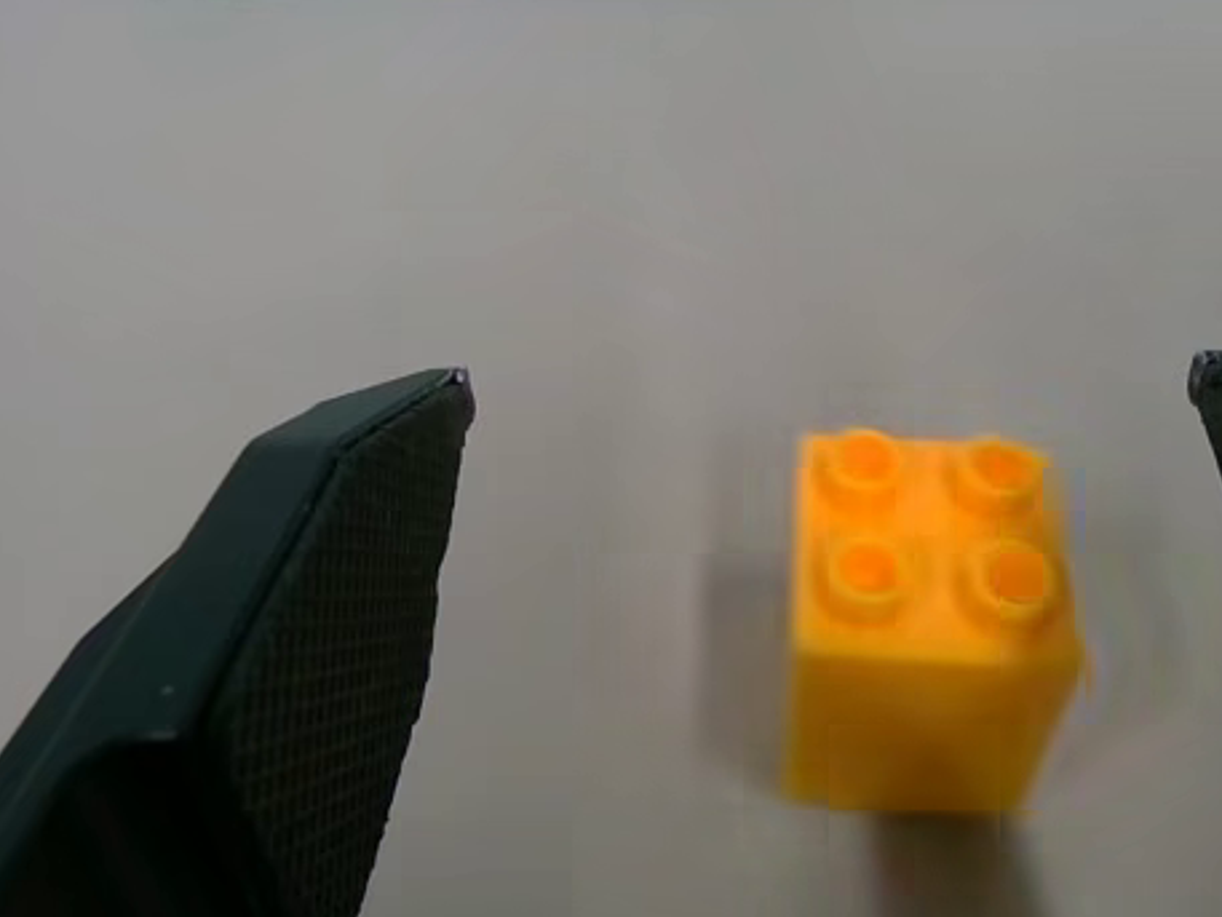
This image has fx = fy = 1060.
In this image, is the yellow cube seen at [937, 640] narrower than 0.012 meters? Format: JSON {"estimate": false}
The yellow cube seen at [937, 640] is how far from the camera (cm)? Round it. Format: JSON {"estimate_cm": 10}
